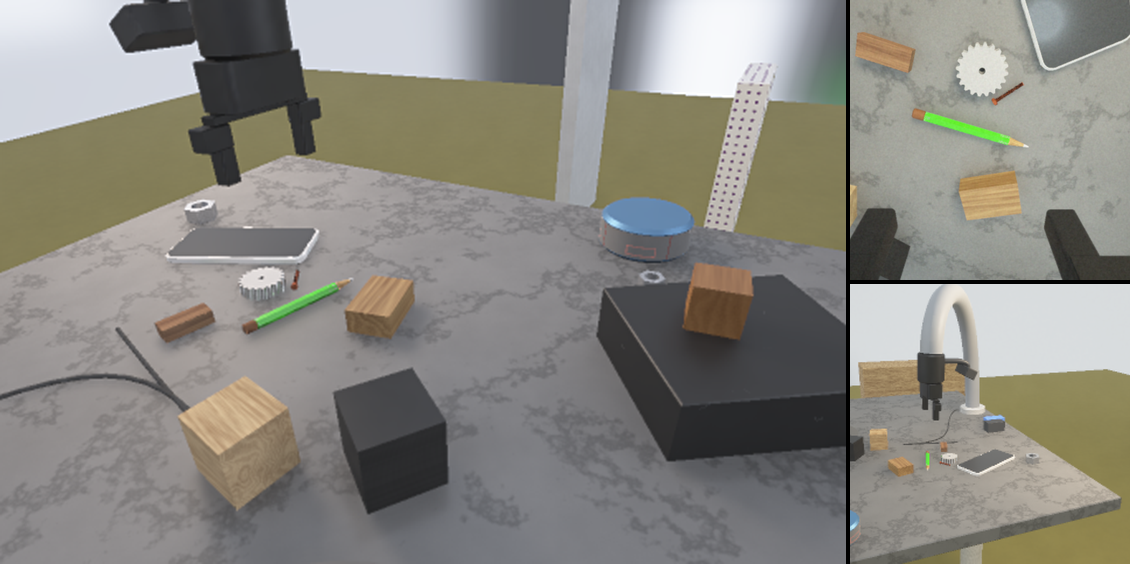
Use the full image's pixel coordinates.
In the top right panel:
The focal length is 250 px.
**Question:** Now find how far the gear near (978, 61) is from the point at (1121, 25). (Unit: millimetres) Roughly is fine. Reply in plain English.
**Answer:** From the point at (1121, 25) to the gear near (978, 61) it is 110 millimeters.

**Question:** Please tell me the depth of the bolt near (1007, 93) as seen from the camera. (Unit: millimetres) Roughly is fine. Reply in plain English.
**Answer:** From the viewpoint of this photo, the bolt near (1007, 93) is 213 millimeters away.

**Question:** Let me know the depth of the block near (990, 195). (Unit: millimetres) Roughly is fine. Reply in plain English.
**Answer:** The distance between the lens and the block near (990, 195) is 242 millimeters.

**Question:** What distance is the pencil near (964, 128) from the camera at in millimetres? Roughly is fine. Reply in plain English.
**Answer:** The picture puts the pencil near (964, 128) at a depth of 222 millimeters.

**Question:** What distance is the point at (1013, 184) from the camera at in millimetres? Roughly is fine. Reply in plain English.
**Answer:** Measured from the camera, the point at (1013, 184) is 236 millimeters away.

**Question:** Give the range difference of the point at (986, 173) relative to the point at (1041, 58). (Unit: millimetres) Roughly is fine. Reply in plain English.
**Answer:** The distance from the camera to the point at (986, 173) exceeds that to the point at (1041, 58) by 57 millimeters.

